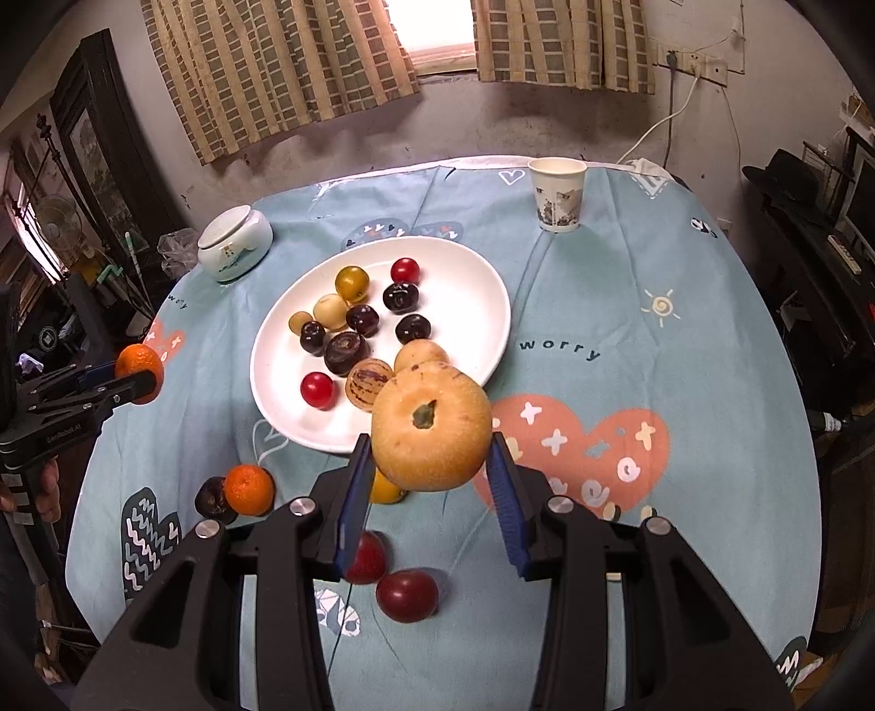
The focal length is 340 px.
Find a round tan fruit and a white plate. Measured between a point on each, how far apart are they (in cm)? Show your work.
Round tan fruit: pixel (430, 418), depth ≈ 10.5 cm
White plate: pixel (463, 295), depth ≈ 32.6 cm
Offset across the image ≈ 8.6 cm
Depth offset = 32.6 − 10.5 = 22.1 cm
Total distance = √(offset across the image² + depth offset²) = √(8.6² + 22.1²) = 23.7 cm
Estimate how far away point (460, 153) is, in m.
0.928
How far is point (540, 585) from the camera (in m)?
0.177
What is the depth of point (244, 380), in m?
0.329
